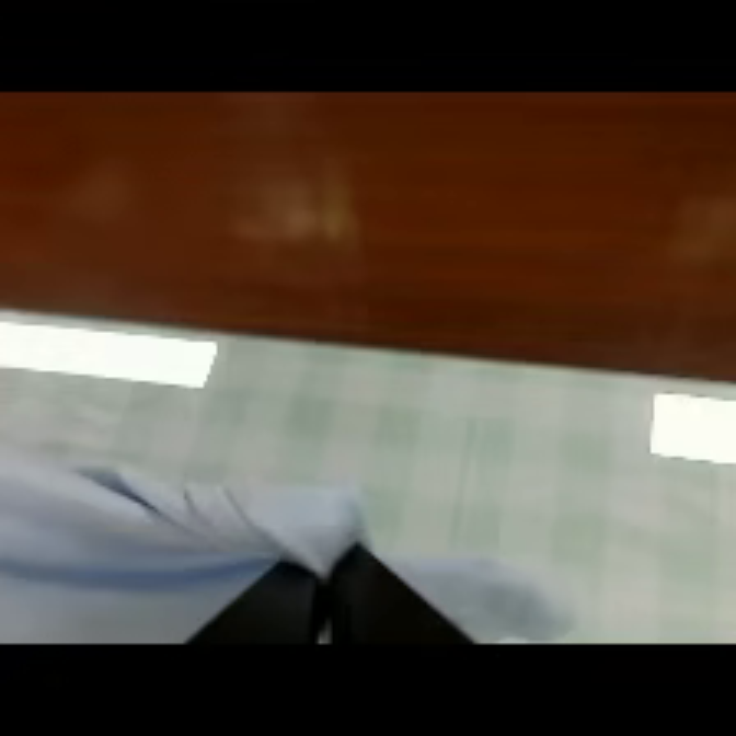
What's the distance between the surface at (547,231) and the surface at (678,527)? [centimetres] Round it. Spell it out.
Twenty-six centimetres
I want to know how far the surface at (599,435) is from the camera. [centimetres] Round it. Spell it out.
Sixty centimetres
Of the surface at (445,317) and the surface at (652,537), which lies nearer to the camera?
The surface at (652,537)
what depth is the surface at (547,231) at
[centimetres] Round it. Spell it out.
Sixty-four centimetres
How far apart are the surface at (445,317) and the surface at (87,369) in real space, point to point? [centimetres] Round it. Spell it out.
Thirty-four centimetres
